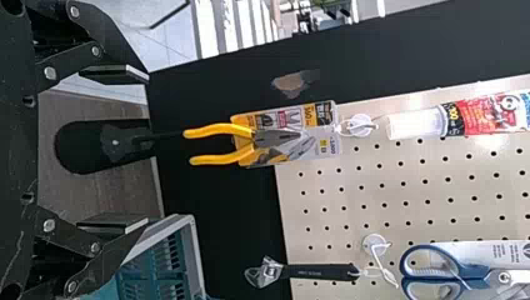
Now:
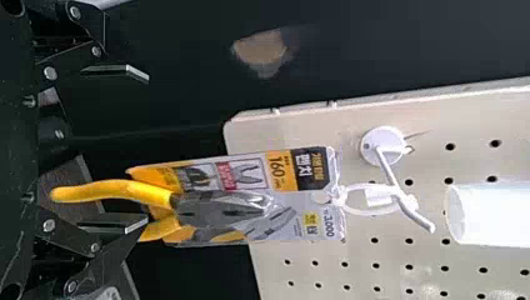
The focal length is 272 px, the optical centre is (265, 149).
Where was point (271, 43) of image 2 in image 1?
[295, 78]
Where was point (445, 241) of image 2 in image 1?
[404, 184]
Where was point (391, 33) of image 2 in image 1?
[362, 72]
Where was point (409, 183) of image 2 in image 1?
[378, 148]
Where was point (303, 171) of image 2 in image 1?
[320, 115]
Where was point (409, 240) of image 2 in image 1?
[383, 186]
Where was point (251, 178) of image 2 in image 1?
[295, 120]
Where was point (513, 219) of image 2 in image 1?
[411, 123]
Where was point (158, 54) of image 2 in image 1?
[225, 86]
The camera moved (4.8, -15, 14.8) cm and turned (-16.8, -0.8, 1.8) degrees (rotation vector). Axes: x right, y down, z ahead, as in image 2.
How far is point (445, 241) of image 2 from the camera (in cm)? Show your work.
In image 1: (404, 184)
Lens distortion: small
Without the rotation = (404, 184) rotated by (16.8, 0.8, -1.8) degrees = (410, 99)
Shift in y = 99 − 241 = -142 px
Pixels from centre = 99 − 149 = -50 px
Depth = (focal length × move down − pixels from centre × move ahead) / shift = (272 × (-15) − (-50) × 14.8) / (-142) = (-4080 − (-740)) / (-142) = -3340 / (-142) = 23.5 cm
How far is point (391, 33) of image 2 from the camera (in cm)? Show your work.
In image 1: (362, 72)
Lens distortion: small
Without the rotation = (362, 72) rotated by (16.8, 0.8, -1.8) degrees = (377, -30)
Shift in y = -30 − 33 = -63 px
Pixels from centre = -30 − 149 = -179 px
Depth = (focal length × move down − pixels from centre × move ahead) / shift = (272 × (-15) − (-179) × 14.8) / (-63) = (-4080 − (-2649.2)) / (-63) = -1430.8 / (-63) = 22.7 cm
